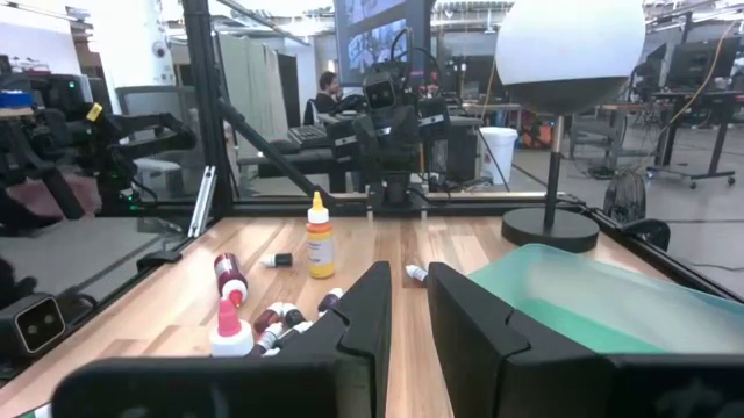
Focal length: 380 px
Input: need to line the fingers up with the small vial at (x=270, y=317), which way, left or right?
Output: left
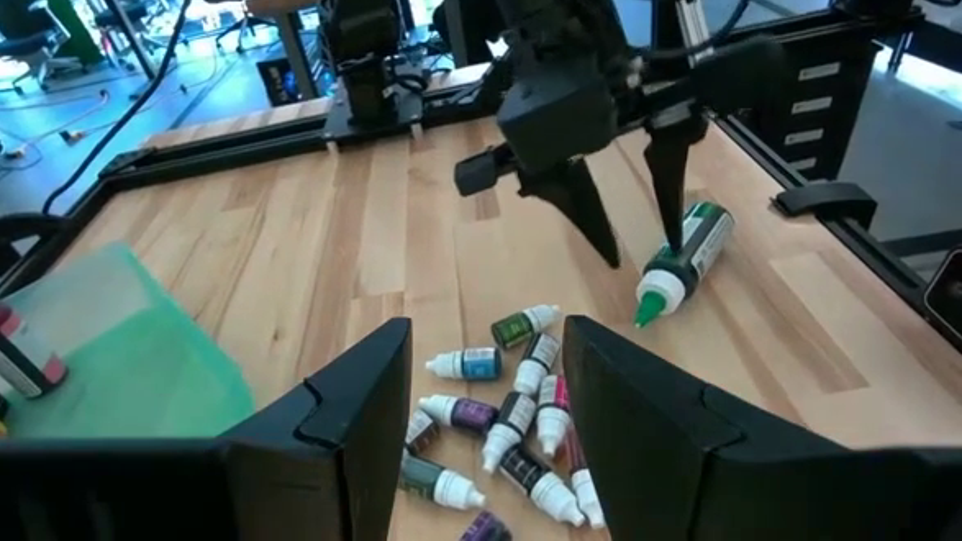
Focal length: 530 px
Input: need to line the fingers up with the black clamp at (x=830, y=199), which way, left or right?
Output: right
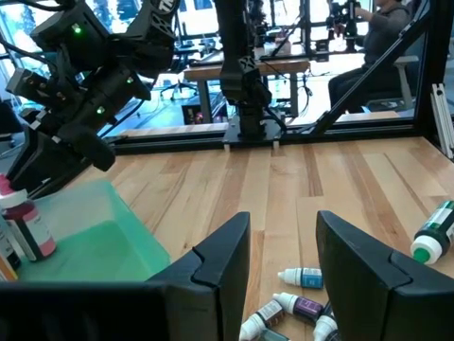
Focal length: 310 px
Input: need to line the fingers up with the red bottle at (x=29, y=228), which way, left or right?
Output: left
